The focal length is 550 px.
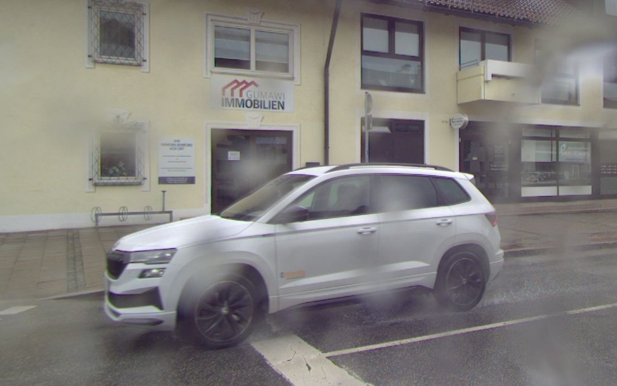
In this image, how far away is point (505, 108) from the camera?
17698 millimetres

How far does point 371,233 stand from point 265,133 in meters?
9.81

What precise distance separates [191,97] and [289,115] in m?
2.55

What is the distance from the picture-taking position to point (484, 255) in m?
6.10

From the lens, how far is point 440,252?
5866mm

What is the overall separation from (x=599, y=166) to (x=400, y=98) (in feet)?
29.7

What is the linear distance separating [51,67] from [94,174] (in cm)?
244

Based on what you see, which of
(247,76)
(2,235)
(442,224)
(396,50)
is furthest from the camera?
(396,50)

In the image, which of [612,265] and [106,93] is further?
[106,93]

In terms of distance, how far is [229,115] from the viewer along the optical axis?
1453 centimetres

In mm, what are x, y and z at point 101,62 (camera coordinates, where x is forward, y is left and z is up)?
(13453, 4694, 2909)

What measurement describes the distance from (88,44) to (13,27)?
1451 mm

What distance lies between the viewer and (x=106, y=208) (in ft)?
44.7

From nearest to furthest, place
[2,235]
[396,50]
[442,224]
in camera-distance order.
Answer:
[442,224], [2,235], [396,50]

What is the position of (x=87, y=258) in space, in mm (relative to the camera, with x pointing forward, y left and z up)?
(13523, 4918, -1413)

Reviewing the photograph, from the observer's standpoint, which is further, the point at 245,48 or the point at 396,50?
the point at 396,50

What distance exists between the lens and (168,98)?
45.9 ft

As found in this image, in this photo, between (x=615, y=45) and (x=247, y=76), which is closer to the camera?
(x=247, y=76)

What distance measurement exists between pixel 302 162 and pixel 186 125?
3.14 metres

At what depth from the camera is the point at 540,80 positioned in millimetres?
18589

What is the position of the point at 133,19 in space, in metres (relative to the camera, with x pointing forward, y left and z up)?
(13.72, 4.12, 4.00)

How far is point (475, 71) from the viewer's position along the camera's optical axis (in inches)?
624

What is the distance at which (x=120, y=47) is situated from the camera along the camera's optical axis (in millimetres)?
14004
